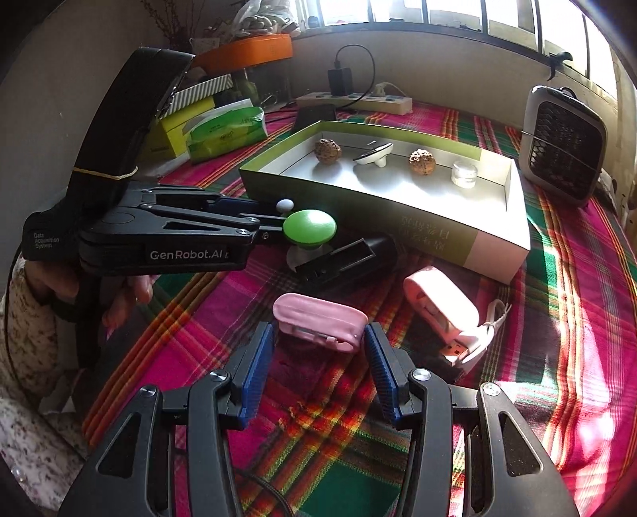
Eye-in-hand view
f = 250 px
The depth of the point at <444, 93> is 0.410 m.
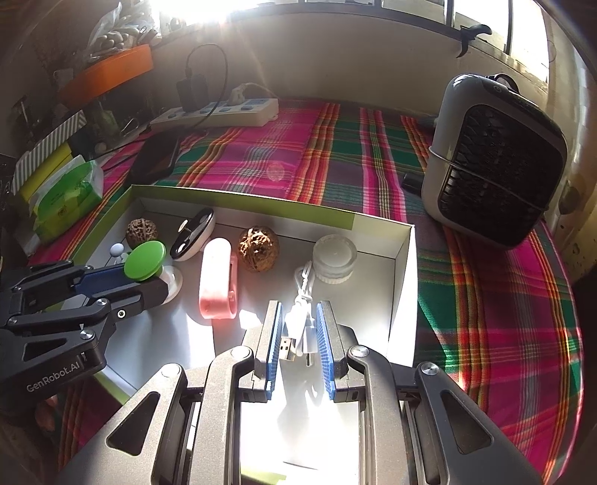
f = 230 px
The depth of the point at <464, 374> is 0.099 m.
